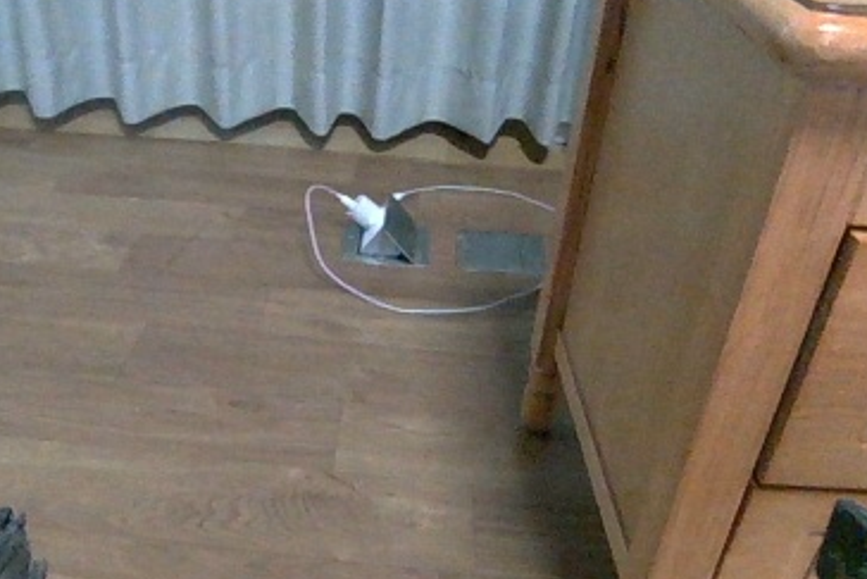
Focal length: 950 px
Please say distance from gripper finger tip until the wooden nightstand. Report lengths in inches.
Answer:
Around 16.0 inches.
